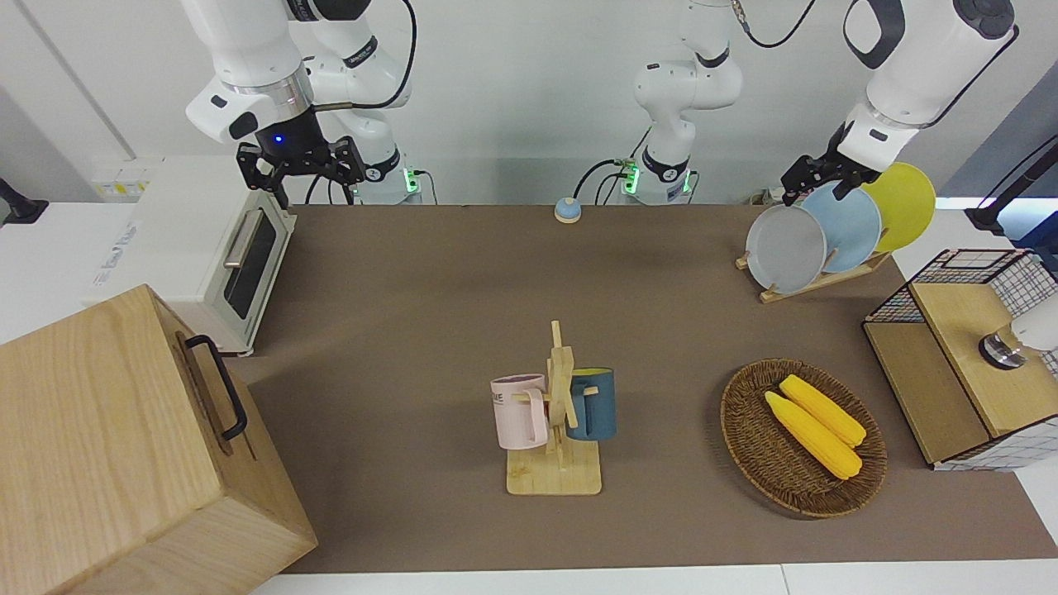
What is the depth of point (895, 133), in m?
0.644
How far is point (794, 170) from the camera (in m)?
0.770
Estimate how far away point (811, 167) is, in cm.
74.6
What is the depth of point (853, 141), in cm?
65.1
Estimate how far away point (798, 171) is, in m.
0.764
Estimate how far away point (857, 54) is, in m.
0.645
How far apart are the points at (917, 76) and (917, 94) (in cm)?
2.3
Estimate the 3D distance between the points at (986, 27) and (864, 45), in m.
0.121
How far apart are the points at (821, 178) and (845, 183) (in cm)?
8.8
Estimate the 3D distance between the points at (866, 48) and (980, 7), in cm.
11.1
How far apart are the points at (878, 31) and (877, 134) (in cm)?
12.0
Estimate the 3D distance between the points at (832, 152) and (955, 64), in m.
0.186
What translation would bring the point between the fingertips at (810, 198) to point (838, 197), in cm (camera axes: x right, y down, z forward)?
4.4, -0.2, -0.4
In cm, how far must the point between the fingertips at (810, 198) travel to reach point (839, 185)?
4.7
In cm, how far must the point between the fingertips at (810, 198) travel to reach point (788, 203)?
5.0
